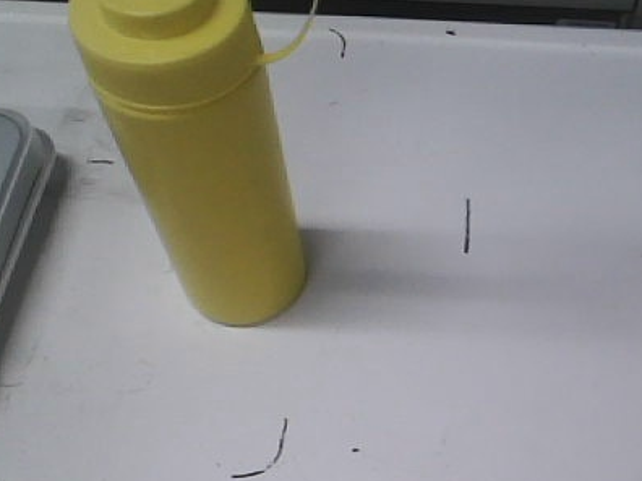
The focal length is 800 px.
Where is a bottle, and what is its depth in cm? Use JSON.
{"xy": [174, 59], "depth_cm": 26.4}
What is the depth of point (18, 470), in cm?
36.2
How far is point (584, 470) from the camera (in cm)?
37.3
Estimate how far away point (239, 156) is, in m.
0.307
